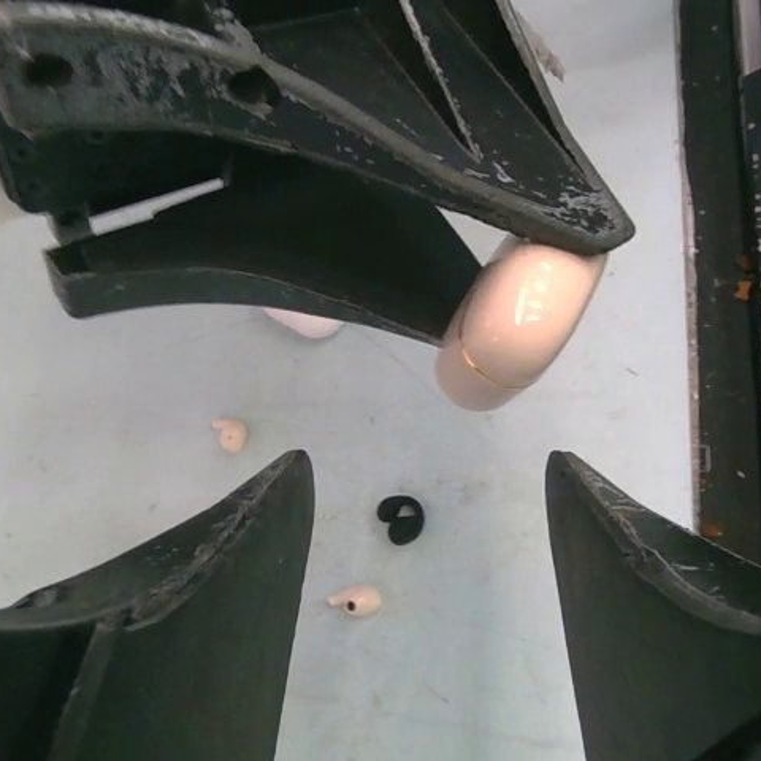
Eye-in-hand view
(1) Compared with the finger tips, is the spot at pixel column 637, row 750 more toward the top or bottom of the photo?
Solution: bottom
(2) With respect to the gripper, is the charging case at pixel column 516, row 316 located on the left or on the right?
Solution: right
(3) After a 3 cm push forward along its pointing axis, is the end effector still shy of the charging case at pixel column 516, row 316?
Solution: nope
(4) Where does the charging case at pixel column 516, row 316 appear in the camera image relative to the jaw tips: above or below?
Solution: above
